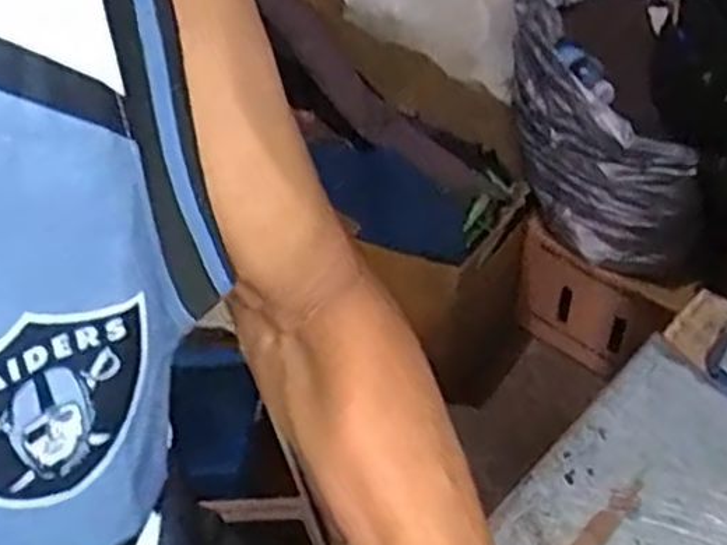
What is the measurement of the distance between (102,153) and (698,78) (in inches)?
47.14

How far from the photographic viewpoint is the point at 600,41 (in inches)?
58.90

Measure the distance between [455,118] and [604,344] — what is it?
57.4cm

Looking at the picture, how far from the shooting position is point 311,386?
1.211 feet

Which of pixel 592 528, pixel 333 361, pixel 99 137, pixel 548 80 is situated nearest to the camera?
pixel 99 137

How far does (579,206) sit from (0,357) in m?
1.256

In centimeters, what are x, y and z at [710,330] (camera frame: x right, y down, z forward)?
(25.0, 4.1, 56.8)

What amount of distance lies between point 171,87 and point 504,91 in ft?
4.483

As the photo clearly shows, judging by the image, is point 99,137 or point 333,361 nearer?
point 99,137

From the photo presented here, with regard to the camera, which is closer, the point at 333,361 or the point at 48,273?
the point at 48,273

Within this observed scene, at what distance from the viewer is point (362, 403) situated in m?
0.352

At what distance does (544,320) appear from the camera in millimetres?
1620

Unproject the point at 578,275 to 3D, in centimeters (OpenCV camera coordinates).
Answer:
(39.7, 0.6, 149.0)

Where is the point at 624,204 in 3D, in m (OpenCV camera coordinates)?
(0.433, -0.112, 1.338)

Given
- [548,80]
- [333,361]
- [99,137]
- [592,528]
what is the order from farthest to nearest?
[548,80]
[592,528]
[333,361]
[99,137]

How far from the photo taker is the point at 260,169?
0.307 m

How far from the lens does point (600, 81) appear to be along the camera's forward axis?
1254mm

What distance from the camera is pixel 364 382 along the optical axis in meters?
0.353

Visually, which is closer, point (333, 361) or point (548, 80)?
point (333, 361)

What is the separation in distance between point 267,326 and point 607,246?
113.3 centimetres

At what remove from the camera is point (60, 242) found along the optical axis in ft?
0.784

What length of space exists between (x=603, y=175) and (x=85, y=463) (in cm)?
116.3

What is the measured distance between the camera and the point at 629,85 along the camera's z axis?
1418mm
